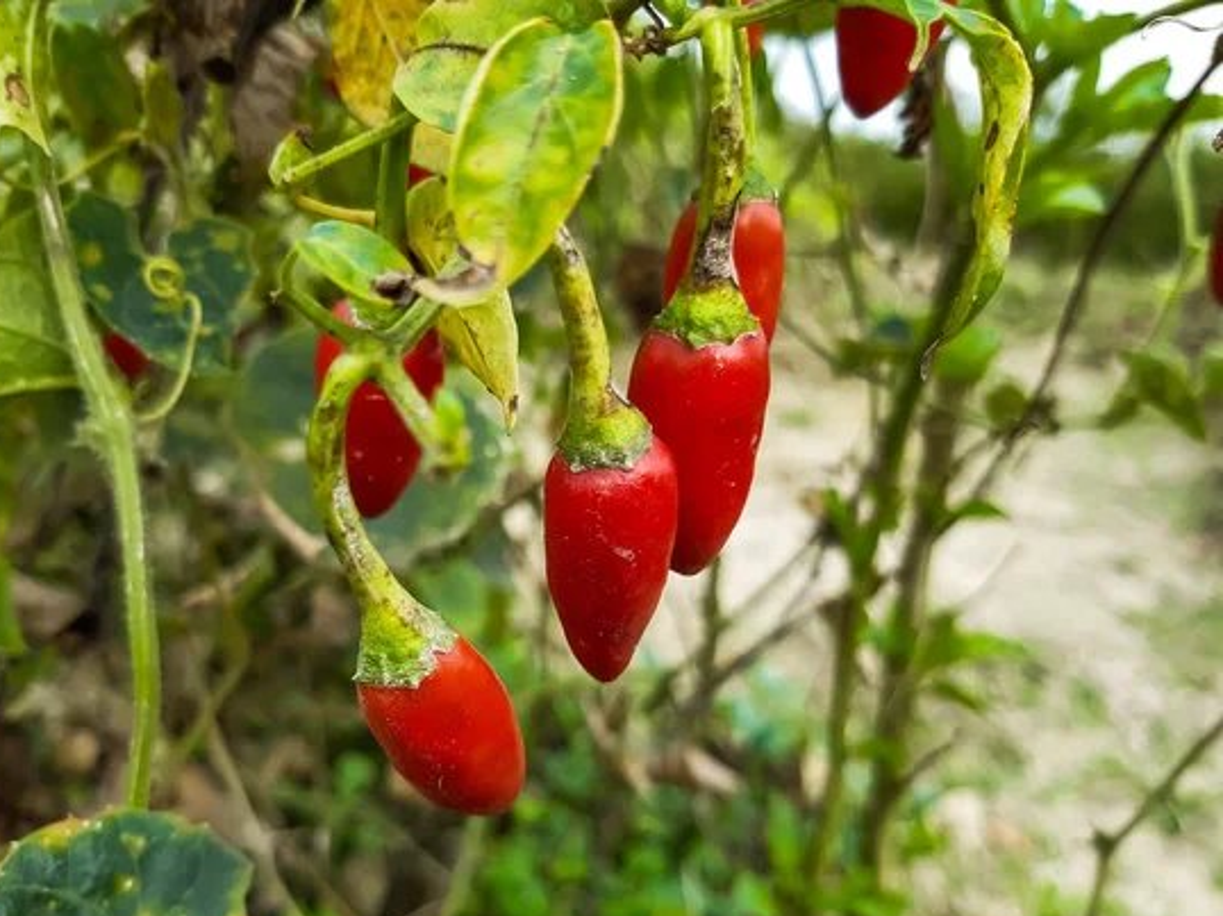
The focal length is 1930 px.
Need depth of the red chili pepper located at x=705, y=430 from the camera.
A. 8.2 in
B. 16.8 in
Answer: A. 8.2 in
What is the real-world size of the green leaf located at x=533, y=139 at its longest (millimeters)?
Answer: 25 mm
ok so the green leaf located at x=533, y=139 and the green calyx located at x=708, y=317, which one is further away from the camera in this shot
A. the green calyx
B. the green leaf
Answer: A. the green calyx
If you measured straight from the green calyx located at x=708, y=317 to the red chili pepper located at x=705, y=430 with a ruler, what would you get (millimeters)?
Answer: 12 mm
